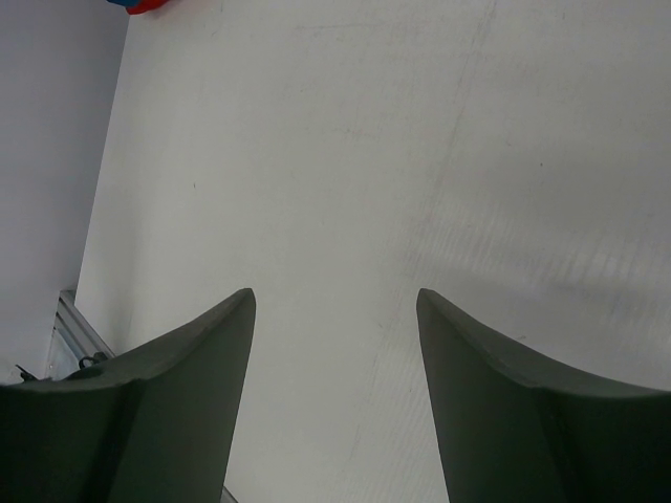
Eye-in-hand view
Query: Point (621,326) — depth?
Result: About 8.4 inches from the camera.
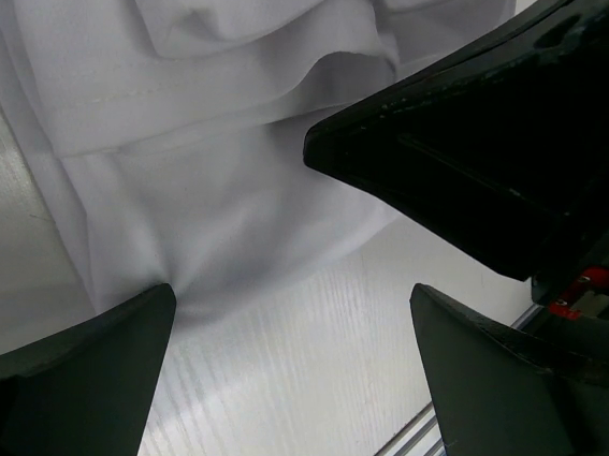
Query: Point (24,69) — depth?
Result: About 4.4 inches from the camera.
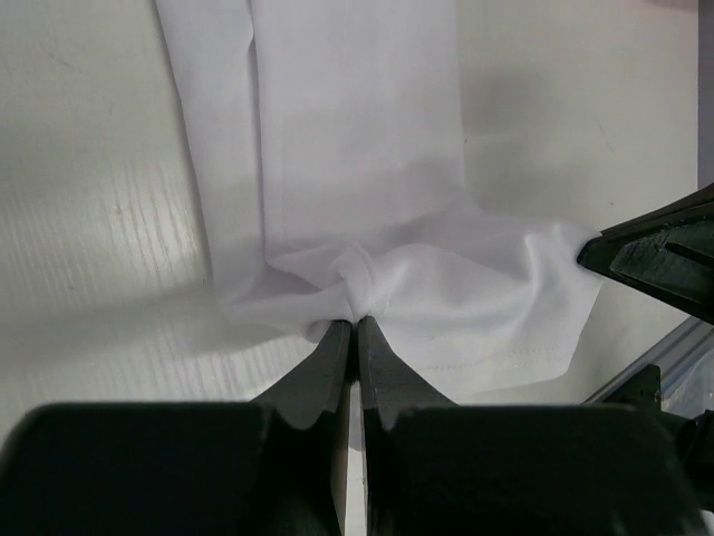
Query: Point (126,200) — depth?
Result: About 7.4 inches from the camera.
